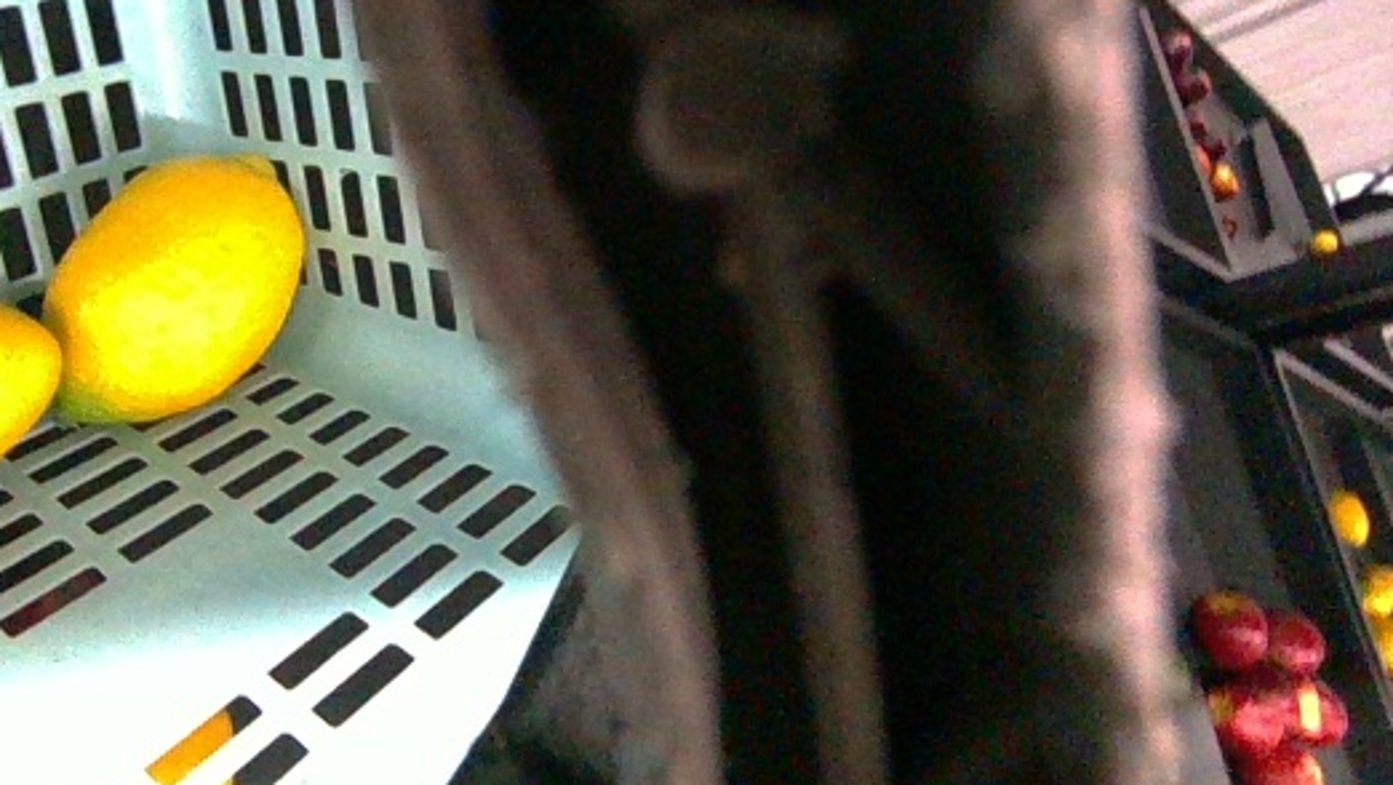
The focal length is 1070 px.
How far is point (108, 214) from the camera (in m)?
0.29
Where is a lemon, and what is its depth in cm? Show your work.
Location: (169, 297)
Edges: (44, 311), (299, 265)
Size in the image = √((299 − 44)² + (311 − 265)²) = 259 px
Physical size ≈ 6.7 cm
Depth = focal length × physical size / size in the image = 1070 × 6.7 / 259 = 27.7 cm
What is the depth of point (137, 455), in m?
0.29
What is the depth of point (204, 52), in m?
0.32
